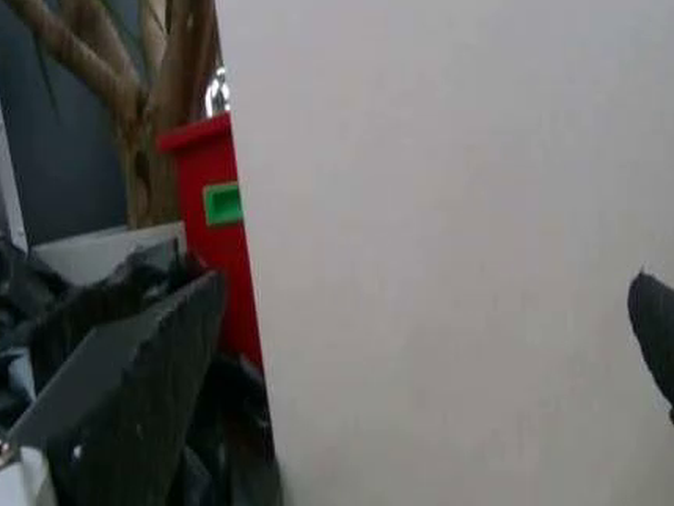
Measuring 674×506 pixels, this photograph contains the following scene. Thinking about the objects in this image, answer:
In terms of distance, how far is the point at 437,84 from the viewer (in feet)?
1.46

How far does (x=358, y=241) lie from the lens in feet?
1.57

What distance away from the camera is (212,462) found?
50.2 cm

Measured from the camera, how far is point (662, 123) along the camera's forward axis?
15.49 inches

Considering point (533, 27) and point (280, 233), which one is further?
point (280, 233)

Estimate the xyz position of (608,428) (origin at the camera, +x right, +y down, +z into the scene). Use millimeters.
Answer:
(244, 118, 429)

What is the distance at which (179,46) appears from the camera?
35.09 inches

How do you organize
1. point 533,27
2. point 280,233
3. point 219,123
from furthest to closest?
point 219,123 → point 280,233 → point 533,27

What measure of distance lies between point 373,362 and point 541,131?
0.720 feet

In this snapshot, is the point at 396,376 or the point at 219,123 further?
the point at 219,123

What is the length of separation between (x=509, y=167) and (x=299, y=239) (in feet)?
0.66

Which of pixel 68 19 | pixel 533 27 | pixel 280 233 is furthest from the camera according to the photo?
pixel 68 19

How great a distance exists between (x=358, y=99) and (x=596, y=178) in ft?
0.70

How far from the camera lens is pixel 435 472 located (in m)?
0.48

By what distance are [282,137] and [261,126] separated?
22 mm

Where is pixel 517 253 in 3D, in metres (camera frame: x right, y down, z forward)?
(0.161, 0.001, 0.439)

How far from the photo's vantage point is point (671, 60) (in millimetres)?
387

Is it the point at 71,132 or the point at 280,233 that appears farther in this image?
the point at 71,132

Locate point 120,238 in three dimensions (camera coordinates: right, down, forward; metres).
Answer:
(-0.361, -0.017, 0.895)

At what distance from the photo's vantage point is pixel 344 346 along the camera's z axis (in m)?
0.49

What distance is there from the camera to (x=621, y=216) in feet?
1.34

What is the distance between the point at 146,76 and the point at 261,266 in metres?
0.59

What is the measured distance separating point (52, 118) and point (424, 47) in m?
0.78
